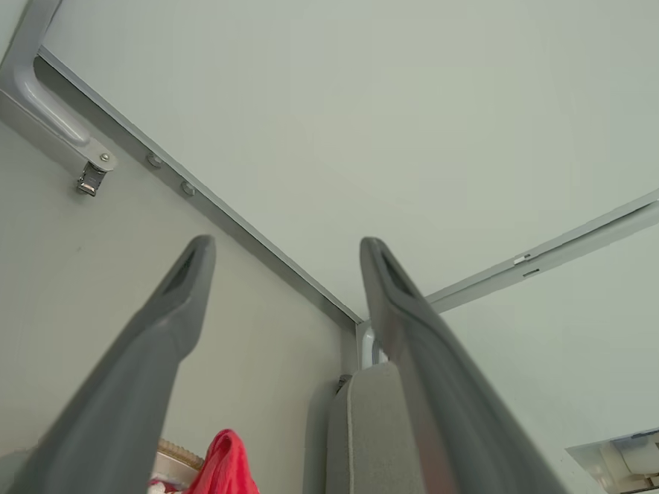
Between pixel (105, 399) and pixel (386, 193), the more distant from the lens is pixel (386, 193).
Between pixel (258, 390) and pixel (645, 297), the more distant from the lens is pixel (645, 297).
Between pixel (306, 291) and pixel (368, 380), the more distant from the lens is pixel (306, 291).
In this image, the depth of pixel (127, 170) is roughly 729 millimeters.
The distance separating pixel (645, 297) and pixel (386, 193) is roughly 686 millimeters.
